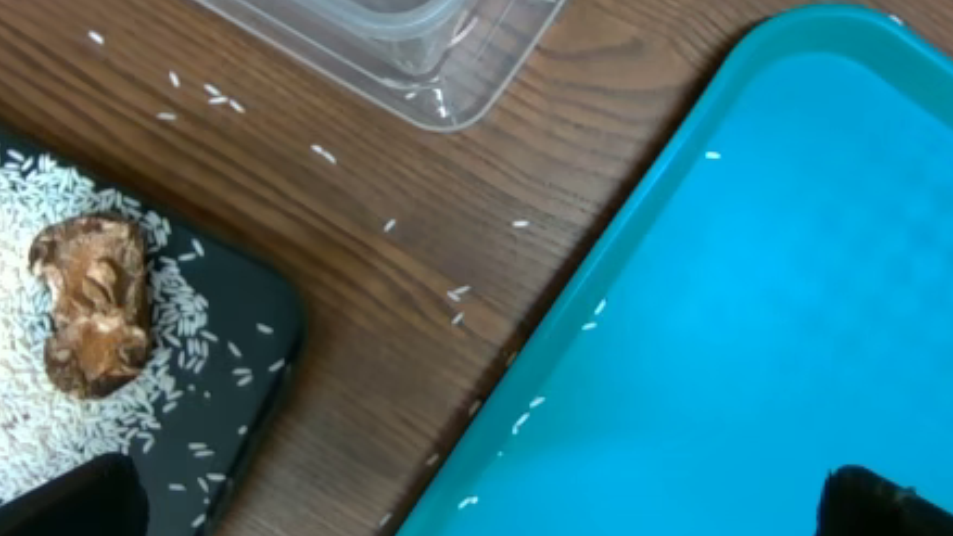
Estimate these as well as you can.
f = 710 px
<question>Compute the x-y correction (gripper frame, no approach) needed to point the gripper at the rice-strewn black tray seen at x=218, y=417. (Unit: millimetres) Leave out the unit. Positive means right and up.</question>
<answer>(-102, -107)</answer>
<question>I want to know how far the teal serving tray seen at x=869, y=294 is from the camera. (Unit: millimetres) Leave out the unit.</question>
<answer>280</answer>
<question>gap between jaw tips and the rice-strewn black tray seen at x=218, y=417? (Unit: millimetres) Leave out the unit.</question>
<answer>206</answer>
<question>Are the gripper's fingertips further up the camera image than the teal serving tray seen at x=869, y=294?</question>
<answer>no</answer>
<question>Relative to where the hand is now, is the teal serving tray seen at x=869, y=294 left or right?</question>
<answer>right</answer>
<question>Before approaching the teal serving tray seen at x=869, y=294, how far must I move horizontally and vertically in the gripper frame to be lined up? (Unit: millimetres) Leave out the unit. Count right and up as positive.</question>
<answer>(154, -69)</answer>
